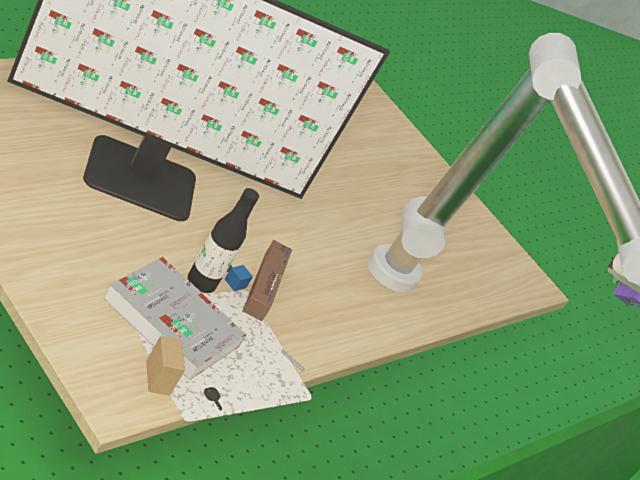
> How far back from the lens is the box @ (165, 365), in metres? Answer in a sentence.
Looking through the camera, the box @ (165, 365) is about 2.05 m away.
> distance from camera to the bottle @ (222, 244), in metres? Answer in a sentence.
Seen from the camera, the bottle @ (222, 244) lies at a depth of 2.26 m.
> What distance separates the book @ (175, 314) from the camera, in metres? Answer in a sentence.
Looking through the camera, the book @ (175, 314) is about 2.20 m away.
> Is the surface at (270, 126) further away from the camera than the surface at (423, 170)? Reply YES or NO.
NO
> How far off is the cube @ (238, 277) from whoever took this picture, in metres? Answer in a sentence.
By my estimate, the cube @ (238, 277) is 2.36 m from the camera.
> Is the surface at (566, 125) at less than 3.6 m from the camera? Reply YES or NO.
YES
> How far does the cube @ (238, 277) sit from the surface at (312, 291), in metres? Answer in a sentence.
Measured point to point, the surface at (312, 291) and the cube @ (238, 277) are 0.19 m apart.
